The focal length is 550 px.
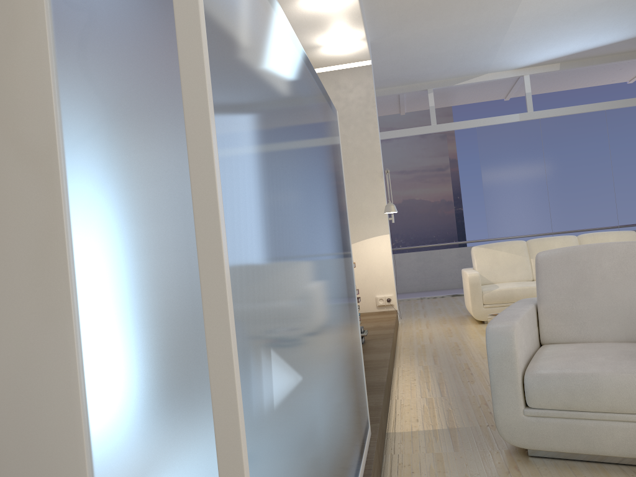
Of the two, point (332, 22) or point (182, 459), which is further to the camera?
point (332, 22)

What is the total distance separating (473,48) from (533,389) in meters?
6.49

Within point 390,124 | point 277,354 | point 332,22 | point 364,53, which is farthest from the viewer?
point 390,124

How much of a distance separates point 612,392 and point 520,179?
287 inches

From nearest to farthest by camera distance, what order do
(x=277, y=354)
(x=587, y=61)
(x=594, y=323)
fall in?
(x=277, y=354) < (x=594, y=323) < (x=587, y=61)

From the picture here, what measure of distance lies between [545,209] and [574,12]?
10.4ft

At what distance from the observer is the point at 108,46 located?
761 millimetres

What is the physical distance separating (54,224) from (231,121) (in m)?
0.29

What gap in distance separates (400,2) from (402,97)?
11.8ft

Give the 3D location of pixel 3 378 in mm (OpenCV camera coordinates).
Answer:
(-443, 197, 775)

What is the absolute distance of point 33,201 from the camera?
769mm

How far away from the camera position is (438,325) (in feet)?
20.3

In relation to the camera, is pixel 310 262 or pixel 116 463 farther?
pixel 310 262

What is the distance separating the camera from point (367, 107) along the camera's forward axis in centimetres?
676

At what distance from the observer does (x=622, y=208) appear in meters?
8.70

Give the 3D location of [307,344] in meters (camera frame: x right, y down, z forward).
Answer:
(-0.02, 0.23, 1.21)

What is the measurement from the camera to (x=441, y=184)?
1584 centimetres

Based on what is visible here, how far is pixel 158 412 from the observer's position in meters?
0.75

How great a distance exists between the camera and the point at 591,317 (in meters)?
2.69

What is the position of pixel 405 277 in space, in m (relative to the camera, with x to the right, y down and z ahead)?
(1.64, 0.73, 10.32)

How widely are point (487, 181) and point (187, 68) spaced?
8839 millimetres

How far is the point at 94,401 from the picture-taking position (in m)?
0.76

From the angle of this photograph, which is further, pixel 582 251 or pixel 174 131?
pixel 582 251
